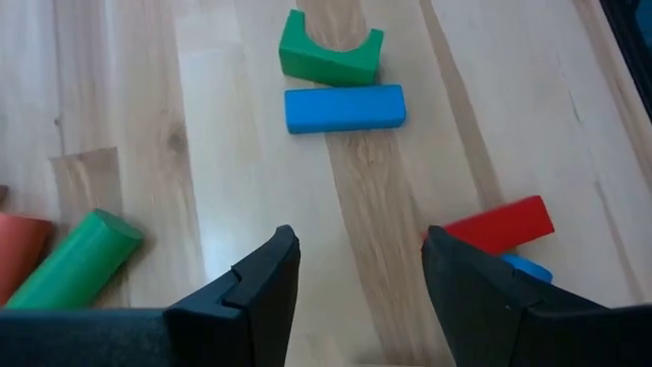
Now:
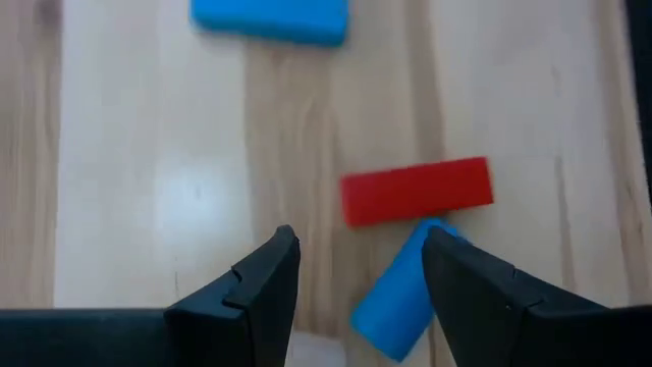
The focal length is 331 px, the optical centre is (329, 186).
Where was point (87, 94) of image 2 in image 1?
[214, 198]
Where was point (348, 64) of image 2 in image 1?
[409, 138]
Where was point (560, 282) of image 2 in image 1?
[628, 291]
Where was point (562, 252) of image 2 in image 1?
[622, 263]
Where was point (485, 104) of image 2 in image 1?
[525, 149]
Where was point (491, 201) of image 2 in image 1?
[552, 230]
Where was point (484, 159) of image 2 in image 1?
[538, 197]
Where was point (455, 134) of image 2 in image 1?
[507, 178]
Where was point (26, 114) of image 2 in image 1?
[174, 221]
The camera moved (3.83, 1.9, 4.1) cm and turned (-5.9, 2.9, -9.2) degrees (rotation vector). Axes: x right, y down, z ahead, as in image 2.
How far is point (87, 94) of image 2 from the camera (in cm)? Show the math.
In image 1: (214, 198)
Lens distortion: small
Corrected for the turn = (214, 198) rotated by (5.9, -2.9, 9.2) degrees = (197, 144)
Disparity in x = 197 − 87 = 110 px
Pixels from centre = 197 − 329 = -132 px
Depth = (focal length × move right − pixels from centre × move ahead) / disparity = (331 × 3.83 − (-132) × 4.1) / 110 = (1267.73 − (-541.2)) / 110 = 1808.93 / 110 = 16.4 cm
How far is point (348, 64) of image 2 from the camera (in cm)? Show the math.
In image 1: (409, 138)
Lens distortion: small
Corrected for the turn = (409, 138) rotated by (5.9, -2.9, 9.2) degrees = (402, 116)
Disparity in x = 402 − 348 = 54 px
Pixels from centre = 402 − 329 = 73 px
Depth = (focal length × move right − pixels from centre × move ahead) / disparity = (331 × 3.83 − 73 × 4.1) / 54 = (1267.73 − 299.3) / 54 = 968.43 / 54 = 17.9 cm
